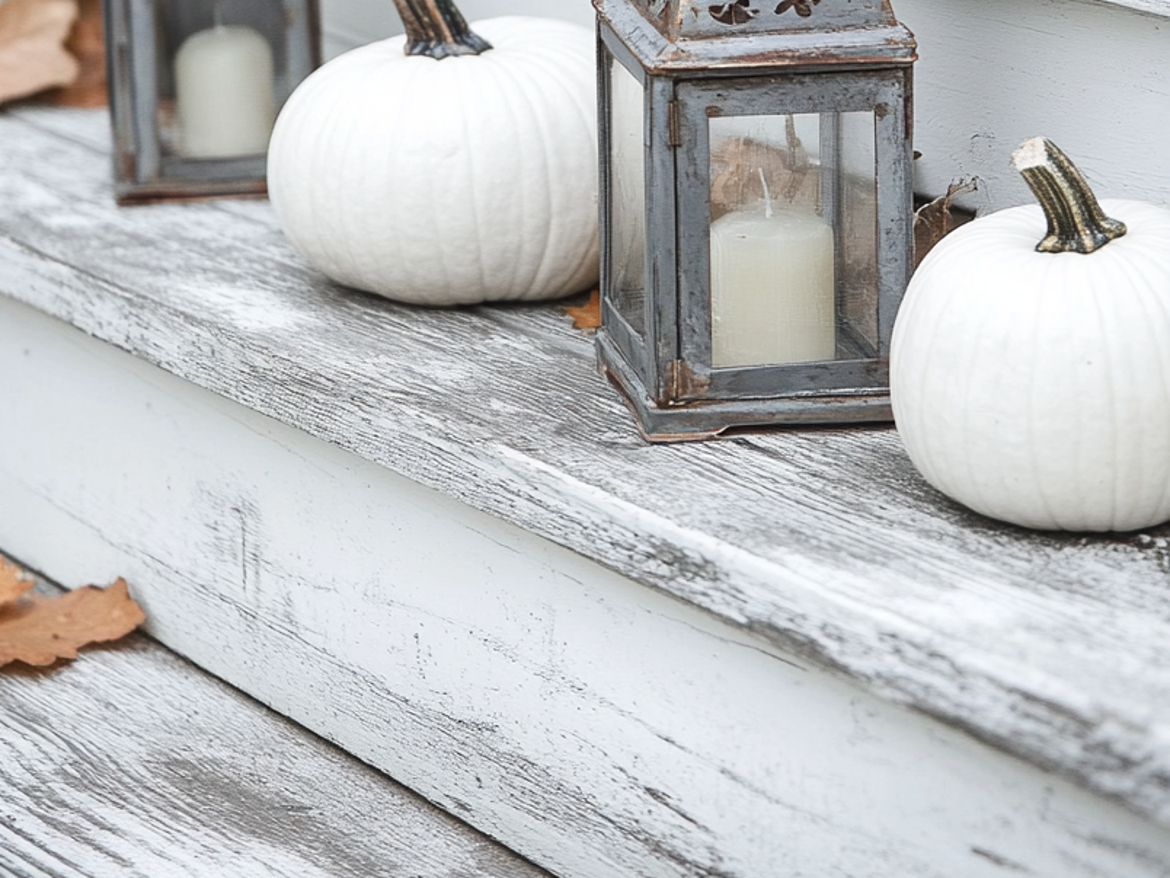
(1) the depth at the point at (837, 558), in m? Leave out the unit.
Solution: 1.462
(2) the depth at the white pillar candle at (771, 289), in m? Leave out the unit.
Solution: 1.566
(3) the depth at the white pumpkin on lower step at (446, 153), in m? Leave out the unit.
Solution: 1.690
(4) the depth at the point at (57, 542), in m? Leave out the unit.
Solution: 1.891
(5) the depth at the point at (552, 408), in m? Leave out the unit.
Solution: 1.615
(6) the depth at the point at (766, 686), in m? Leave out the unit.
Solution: 1.482
